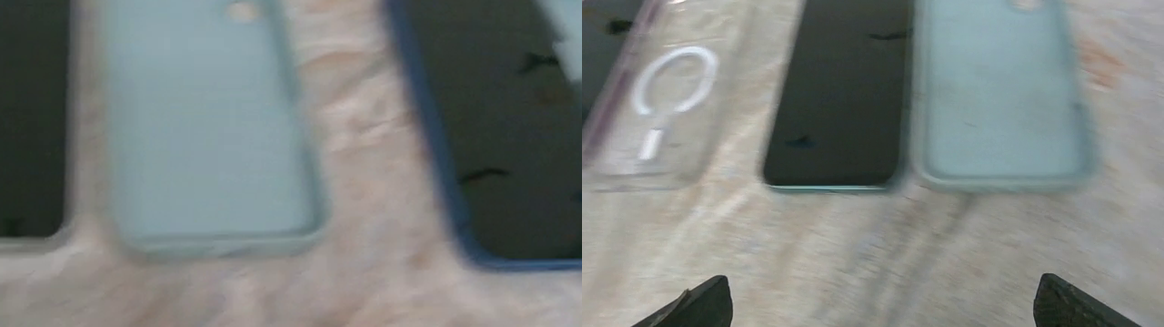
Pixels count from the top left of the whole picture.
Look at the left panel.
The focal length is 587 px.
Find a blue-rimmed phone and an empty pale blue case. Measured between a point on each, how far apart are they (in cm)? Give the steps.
Blue-rimmed phone: at (509, 120), depth ~ 22.9 cm
Empty pale blue case: at (205, 97), depth ~ 21.8 cm
Gap in the image plane ~ 12.0 cm
Depth gap = 22.9 - 21.8 = 1.1 cm
Straight-line distance = sqrt(gap in the image plane**2 + depth gap**2) = sqrt(12.0**2 + 1.1**2) = 12.1 cm
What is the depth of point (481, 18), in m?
0.254
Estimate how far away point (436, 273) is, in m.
0.200
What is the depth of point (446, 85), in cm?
23.2
